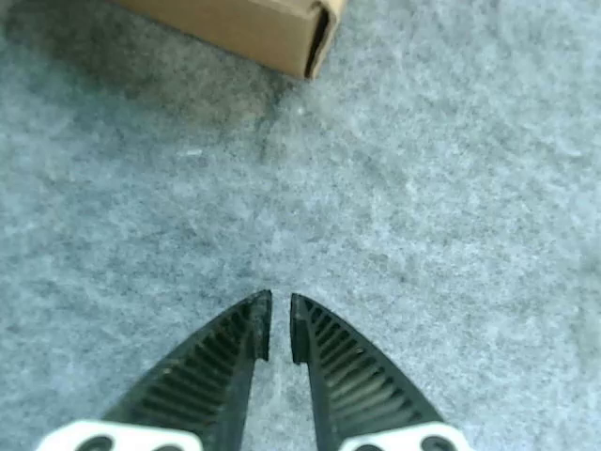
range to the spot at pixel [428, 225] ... 0.134m
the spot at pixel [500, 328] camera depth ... 0.134m
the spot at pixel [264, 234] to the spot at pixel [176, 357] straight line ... 0.047m
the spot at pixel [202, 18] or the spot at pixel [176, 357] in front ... the spot at pixel [176, 357]
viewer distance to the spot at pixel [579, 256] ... 0.140m
